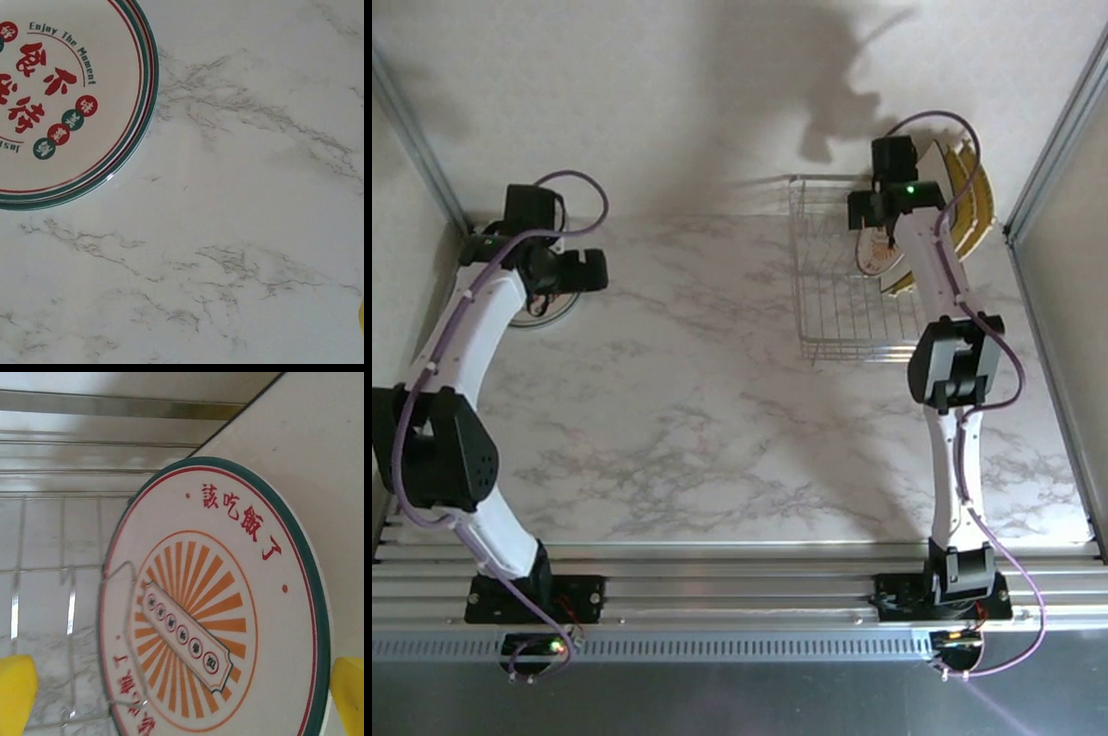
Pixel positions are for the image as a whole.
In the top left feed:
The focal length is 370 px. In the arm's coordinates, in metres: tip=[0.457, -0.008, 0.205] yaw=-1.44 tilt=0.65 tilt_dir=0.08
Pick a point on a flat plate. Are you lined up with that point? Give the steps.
Flat plate: at (21, 83)
Where the gripper would land if lowered vertically: (167, 253)
Gap right in the image: about -0.113 m
Gap up in the image: about 0.125 m
Image right, in the arm's axes = (cos(yaw), sin(yaw)) = (cos(-1.44), sin(-1.44)) = (0.130, -0.991)
Image up, in the arm's axes = (-sin(yaw), cos(yaw)) = (0.991, 0.130)
Move = gap right * image right + gap up * image up = -0.113 * (0.130, -0.991) + 0.125 * (0.991, 0.130) = (0.109, 0.128) m
Target = tip + move = (0.457, -0.008) + (0.109, 0.128) = (0.566, 0.120) m
Length of the move = sqrt(0.109^2 + 0.128^2) = 0.168 m
Lined up (within 0.02 m)? 0.168 >= 0.02, so no
